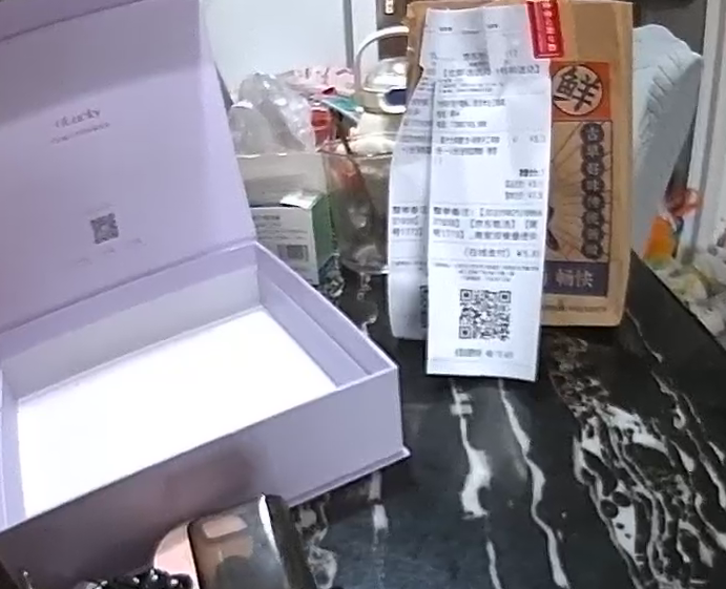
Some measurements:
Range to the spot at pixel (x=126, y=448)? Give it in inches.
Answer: Somewhere near 14.7 inches.
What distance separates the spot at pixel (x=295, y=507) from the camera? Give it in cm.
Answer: Depth: 32.1 centimeters.
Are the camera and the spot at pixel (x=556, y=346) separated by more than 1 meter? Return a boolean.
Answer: False
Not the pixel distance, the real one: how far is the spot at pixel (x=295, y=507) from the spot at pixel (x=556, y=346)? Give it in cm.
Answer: They're about 21.6 centimeters apart.
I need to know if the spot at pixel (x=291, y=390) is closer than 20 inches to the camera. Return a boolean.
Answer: True
